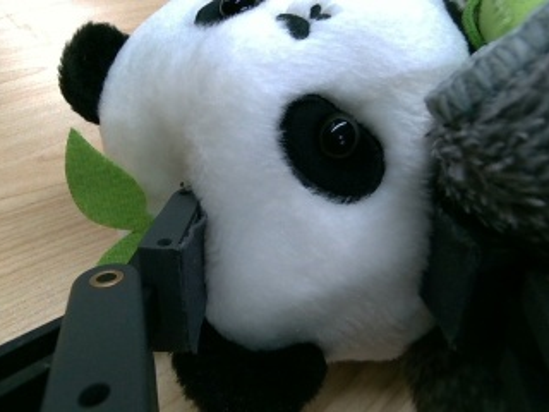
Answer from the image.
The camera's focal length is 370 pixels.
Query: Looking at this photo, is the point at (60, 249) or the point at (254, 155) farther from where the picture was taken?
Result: the point at (60, 249)
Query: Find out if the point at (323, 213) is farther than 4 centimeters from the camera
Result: yes
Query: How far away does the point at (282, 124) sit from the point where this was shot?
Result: roughly 8.2 centimeters
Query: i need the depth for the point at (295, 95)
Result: roughly 8.5 centimeters
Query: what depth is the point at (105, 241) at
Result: roughly 15.0 centimeters
